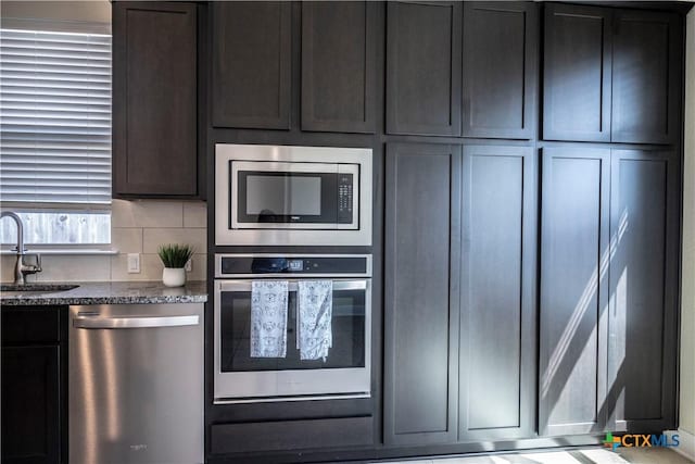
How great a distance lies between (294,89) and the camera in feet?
7.08

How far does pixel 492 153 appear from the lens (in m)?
2.30

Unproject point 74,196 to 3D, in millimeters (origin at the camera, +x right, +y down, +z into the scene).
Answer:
(-1751, -230, 2582)

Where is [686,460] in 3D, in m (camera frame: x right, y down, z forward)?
(2.00, 1.35, 2.38)

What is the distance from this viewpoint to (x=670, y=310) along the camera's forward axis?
2.46 m

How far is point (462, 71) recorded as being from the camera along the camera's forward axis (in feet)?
7.43

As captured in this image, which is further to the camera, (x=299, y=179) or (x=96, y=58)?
(x=96, y=58)

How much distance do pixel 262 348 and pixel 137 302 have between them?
0.67 meters

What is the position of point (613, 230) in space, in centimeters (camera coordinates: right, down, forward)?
(158, -1, 239)

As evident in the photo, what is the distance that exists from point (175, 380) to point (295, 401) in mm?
632

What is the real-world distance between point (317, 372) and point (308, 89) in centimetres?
152

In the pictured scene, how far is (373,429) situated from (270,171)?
152cm

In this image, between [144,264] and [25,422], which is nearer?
[25,422]

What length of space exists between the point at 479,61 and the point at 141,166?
200 centimetres

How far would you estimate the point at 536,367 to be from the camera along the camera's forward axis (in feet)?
7.68

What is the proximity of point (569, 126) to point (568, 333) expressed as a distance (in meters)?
1.21

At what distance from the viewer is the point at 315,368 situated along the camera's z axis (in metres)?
2.19

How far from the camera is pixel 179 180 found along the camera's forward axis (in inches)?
90.7

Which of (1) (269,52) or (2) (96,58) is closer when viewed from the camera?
(1) (269,52)

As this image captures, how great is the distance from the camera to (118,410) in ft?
6.64

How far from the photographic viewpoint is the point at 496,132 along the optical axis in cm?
230
